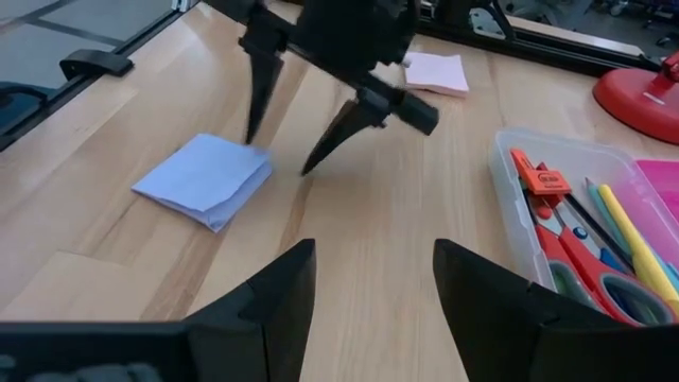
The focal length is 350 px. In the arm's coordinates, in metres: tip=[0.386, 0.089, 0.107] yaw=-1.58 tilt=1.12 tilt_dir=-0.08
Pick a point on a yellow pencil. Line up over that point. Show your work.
Yellow pencil: at (651, 276)
Where the gripper would land: (331, 366)
Gap right in the image ~ 0.229 m
Gap up in the image ~ 0.063 m
Image right, in the arm's axes = (cos(yaw), sin(yaw)) = (cos(-1.58), sin(-1.58)) = (-0.009, -1.000)
Image up, in the arm's axes = (-sin(yaw), cos(yaw)) = (1.000, -0.009)
Move = gap right * image right + gap up * image up = 0.229 * (-0.009, -1.000) + 0.063 * (1.000, -0.009) = (0.061, -0.230) m
New position = tip + move = (0.386, 0.089) + (0.061, -0.230) = (0.447, -0.141) m
Length of the move = sqrt(0.061**2 + (-0.230)**2) = 0.238 m
Lined up to begin with (within 0.02 m)? 0.238 >= 0.02, so no
